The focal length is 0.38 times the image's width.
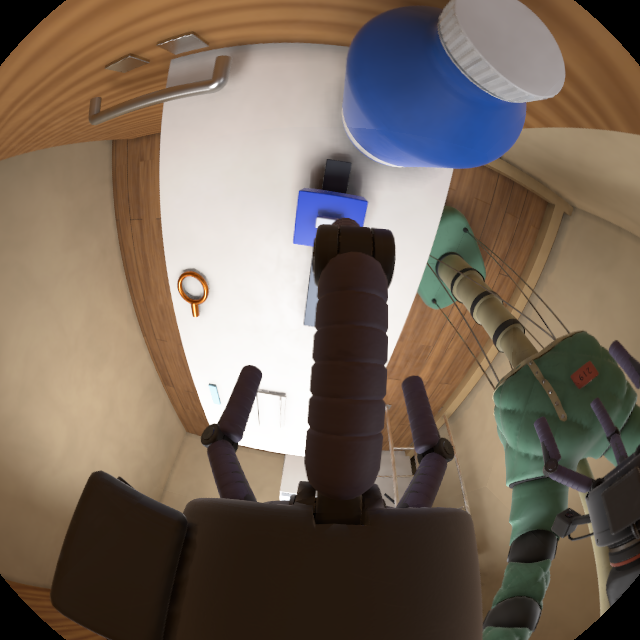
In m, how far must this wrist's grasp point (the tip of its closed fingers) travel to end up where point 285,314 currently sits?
0.401

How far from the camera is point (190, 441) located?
2828 millimetres

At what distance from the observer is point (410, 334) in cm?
169.1

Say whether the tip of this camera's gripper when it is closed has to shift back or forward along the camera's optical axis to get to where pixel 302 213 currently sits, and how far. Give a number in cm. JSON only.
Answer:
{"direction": "forward", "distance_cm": 18.9}

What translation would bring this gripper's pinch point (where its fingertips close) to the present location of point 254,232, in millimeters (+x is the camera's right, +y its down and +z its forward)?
(-129, -172, 292)

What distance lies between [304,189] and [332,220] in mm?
67

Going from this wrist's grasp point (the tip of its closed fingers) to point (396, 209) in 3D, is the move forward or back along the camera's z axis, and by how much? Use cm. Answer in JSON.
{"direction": "forward", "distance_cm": 25.2}

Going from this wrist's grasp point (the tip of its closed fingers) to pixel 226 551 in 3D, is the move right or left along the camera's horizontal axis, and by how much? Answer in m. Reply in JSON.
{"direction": "left", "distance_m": 0.024}

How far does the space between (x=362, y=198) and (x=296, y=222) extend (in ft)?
0.334

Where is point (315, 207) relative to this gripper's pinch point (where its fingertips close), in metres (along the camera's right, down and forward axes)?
(-0.015, -0.165, 0.183)

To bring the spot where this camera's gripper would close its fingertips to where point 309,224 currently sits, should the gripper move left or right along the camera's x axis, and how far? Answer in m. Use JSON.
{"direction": "left", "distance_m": 0.023}

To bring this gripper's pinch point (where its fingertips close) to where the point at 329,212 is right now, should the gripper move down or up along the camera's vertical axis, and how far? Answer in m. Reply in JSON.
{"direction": "up", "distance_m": 0.159}

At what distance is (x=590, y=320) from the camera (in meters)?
0.830

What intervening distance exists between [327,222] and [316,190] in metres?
0.061

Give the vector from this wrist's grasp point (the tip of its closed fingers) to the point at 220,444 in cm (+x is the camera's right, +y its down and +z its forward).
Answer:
(-5.6, 4.8, -3.0)

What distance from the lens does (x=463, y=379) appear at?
192.4 cm

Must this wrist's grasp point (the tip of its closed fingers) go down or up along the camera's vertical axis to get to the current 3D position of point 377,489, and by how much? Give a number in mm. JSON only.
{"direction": "down", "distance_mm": 21}

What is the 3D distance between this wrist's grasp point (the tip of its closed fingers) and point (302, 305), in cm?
38.1

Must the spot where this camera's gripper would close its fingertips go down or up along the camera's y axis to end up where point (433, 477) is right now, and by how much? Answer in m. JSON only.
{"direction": "down", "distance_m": 0.057}

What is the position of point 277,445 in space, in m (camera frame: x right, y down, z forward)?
(-0.169, 0.498, 0.882)
